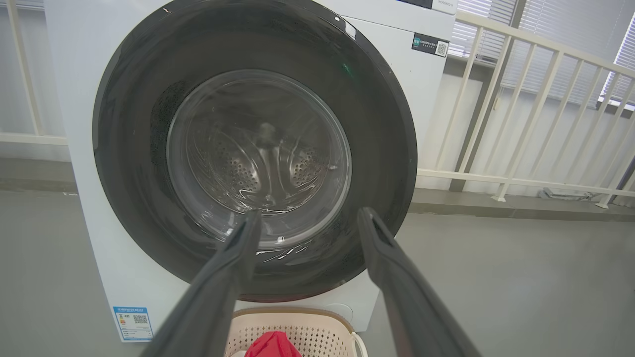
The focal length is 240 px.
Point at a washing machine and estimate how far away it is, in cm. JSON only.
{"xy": [248, 104], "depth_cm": 41.1}
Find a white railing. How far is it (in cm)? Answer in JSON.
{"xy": [483, 24], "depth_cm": 125.5}
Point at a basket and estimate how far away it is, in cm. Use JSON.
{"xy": [323, 336], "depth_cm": 54.8}
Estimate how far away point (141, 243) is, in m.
0.407
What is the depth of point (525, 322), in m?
0.754
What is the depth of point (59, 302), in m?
0.608
